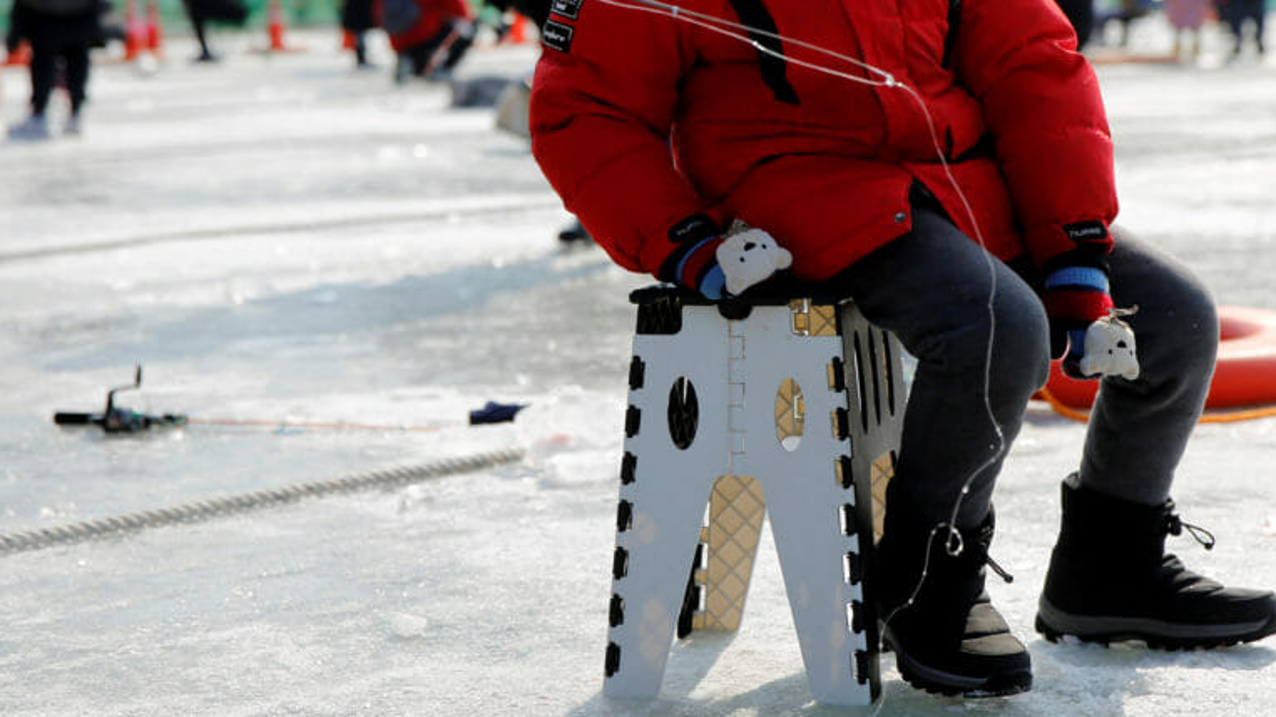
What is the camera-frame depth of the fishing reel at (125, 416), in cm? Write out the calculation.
Edges: (53, 421), (142, 370)
Real size parallel to the image plane: about 20.1 cm
Apparent size = sqrt((142 - 53)^2 + (421 - 370)^2) = 103 px
Focal length: about 2170 px
Depth = focal length * real size / apparent size = 2170 * 20.1 / 103 = 423.5 cm
